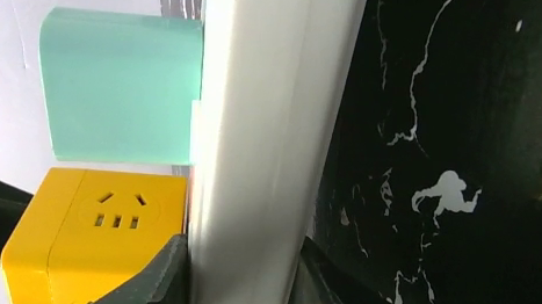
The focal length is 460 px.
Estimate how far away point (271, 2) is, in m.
0.085
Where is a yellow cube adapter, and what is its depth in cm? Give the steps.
Pixel: (93, 226)
Opposite edges: (6, 277), (165, 176)
Apparent size = √((165 − 6)² + (277 − 176)²) = 188 px
Actual size ≈ 7.1 cm
Distance from the camera = focal length × actual size / apparent size = 460 × 7.1 / 188 = 17.4 cm
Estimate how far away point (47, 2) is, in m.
0.677
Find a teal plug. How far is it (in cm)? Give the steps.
Pixel: (121, 72)
Opposite edges: (115, 161), (122, 14)
Apparent size = √((122 − 115)² + (161 − 14)²) = 147 px
Actual size ≈ 4.2 cm
Distance from the camera = focal length × actual size / apparent size = 460 × 4.2 / 147 = 13.1 cm
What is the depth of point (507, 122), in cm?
8.4
